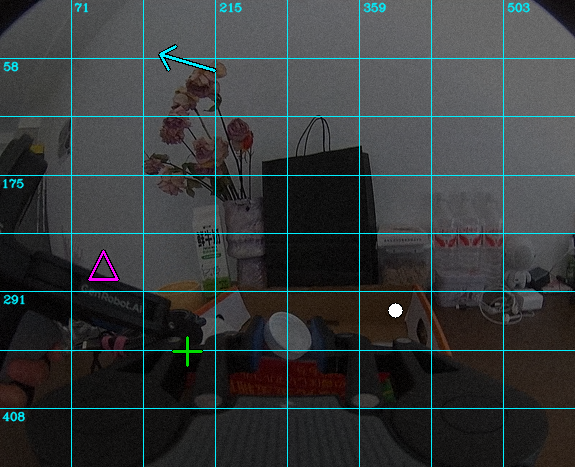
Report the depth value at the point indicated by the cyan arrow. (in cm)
About 82.8 centimetres
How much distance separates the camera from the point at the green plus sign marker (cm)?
About 8.9 centimetres
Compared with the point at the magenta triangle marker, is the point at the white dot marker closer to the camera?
Yes
